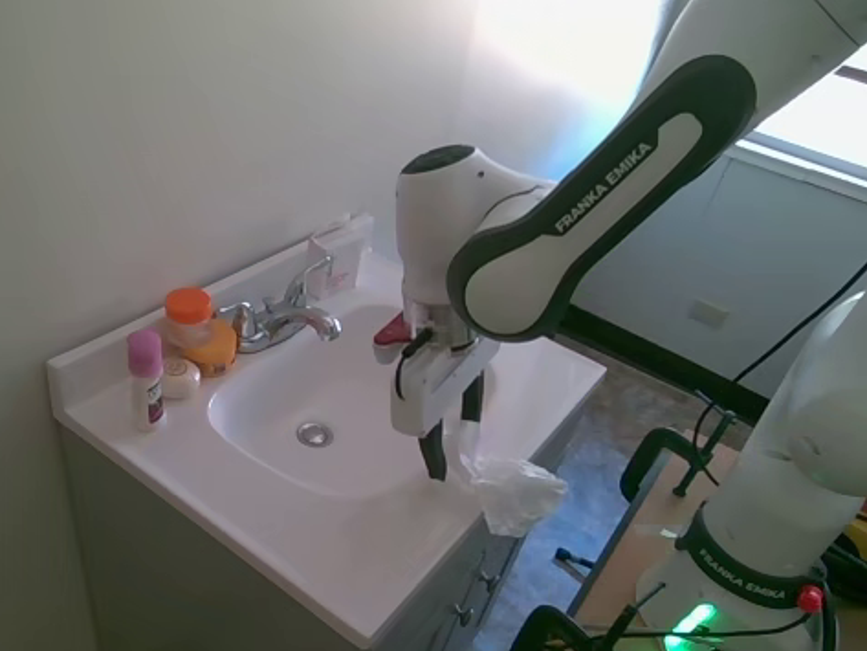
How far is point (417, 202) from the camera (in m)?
0.650
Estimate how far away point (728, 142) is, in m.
0.493
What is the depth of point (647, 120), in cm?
49.3
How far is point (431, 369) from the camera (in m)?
0.716
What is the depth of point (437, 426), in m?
0.778
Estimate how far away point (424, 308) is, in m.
0.710
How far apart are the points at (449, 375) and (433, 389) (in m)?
0.034
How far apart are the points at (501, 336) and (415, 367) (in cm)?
12.4
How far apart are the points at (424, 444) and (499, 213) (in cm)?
27.4
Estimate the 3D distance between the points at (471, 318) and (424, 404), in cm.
13.9
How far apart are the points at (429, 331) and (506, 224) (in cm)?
15.9
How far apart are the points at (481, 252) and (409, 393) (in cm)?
17.7
